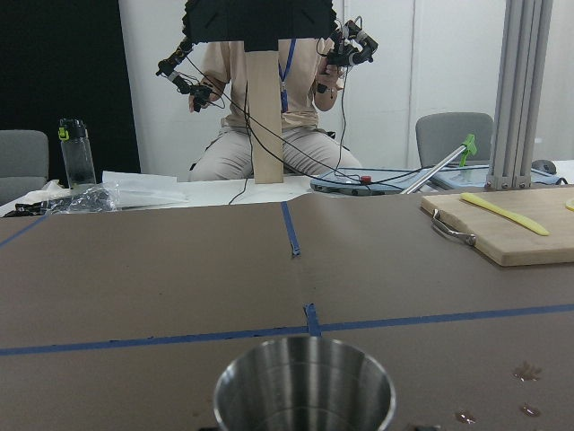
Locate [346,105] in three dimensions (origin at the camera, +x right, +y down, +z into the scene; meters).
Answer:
(0.365, -0.693, 2.575)

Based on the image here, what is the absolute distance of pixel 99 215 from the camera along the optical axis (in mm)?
696

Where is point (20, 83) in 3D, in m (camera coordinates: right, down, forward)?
(-1.430, -0.716, 2.220)

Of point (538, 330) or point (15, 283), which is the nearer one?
point (538, 330)

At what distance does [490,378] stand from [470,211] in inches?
13.20

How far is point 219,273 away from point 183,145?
7.208ft

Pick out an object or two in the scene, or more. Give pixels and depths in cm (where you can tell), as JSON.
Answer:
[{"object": "seated person", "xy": [303, 90], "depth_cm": 167.3}, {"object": "water bottle", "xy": [76, 152]}]

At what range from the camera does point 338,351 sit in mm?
190

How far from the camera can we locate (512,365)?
0.29 m

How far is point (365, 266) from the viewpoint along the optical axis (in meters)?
0.46

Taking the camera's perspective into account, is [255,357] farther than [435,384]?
No

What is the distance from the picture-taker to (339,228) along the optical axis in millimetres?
580

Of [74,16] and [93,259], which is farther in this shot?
[74,16]

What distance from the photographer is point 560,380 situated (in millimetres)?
276

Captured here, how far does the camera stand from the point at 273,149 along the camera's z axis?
1289 millimetres

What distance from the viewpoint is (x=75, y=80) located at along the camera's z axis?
224.8 centimetres

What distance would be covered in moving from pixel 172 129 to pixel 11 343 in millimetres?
2281

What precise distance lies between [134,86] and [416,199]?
2.14 metres
